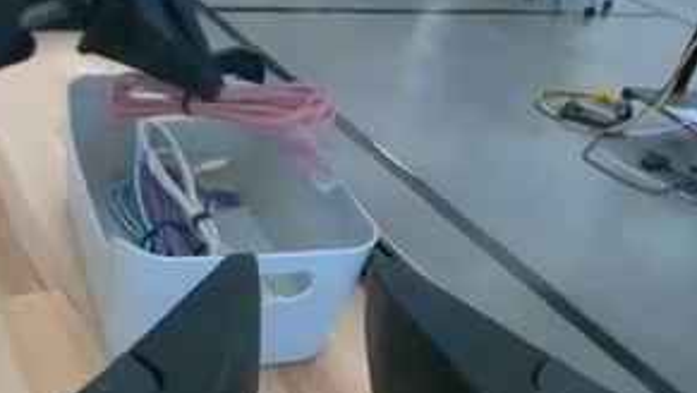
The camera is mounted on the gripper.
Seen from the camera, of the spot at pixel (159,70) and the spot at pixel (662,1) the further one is the spot at pixel (662,1).
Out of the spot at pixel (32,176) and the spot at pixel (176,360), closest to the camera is the spot at pixel (176,360).
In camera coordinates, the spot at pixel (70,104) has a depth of 48 centimeters.
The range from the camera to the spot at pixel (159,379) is 7 centimeters.
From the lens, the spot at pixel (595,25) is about 520 centimeters away.
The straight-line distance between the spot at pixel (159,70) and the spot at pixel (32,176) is 18 centimeters.
